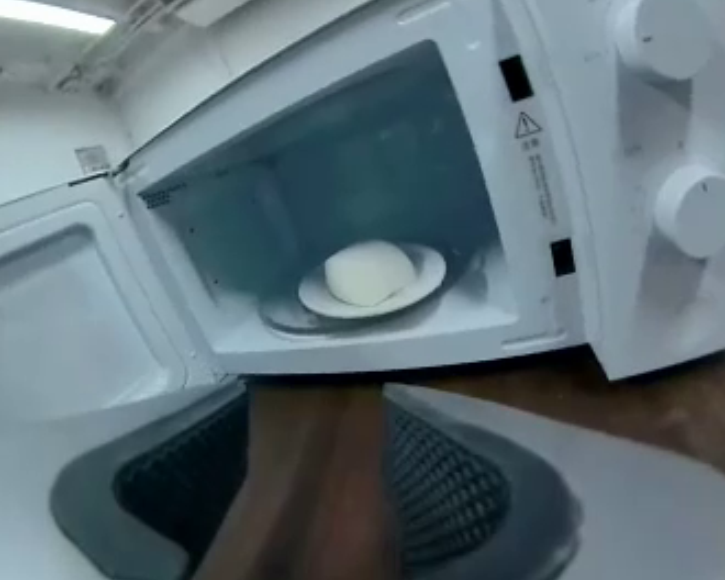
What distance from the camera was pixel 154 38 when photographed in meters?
2.793

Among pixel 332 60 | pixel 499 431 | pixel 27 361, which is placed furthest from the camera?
pixel 27 361

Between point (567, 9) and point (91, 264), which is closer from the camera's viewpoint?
point (567, 9)

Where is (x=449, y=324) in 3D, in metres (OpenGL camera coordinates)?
(0.062, -0.025, -0.239)

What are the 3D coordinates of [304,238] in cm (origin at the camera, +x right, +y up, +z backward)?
(-9.4, 8.3, -52.5)

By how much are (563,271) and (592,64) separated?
0.382 ft

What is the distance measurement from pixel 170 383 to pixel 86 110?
14.870 feet

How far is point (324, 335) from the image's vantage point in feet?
0.952

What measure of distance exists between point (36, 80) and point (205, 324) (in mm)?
4488

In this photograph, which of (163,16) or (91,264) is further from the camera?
(163,16)

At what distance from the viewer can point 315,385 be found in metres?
0.305

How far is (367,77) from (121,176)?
0.241 meters

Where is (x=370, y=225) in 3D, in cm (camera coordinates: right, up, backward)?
(1.3, 9.9, -50.3)

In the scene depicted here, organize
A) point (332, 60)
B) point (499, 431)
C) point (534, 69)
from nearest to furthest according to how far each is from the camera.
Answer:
point (499, 431), point (534, 69), point (332, 60)

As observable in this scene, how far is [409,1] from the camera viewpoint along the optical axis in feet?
0.440

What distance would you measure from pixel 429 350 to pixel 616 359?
0.120 m

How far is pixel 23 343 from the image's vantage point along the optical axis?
0.603 feet

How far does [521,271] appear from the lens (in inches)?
7.72

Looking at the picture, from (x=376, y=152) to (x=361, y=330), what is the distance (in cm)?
28.6

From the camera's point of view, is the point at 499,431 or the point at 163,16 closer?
the point at 499,431

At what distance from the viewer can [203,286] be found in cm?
32.3

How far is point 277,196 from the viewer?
1.581 ft

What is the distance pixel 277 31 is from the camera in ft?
8.779
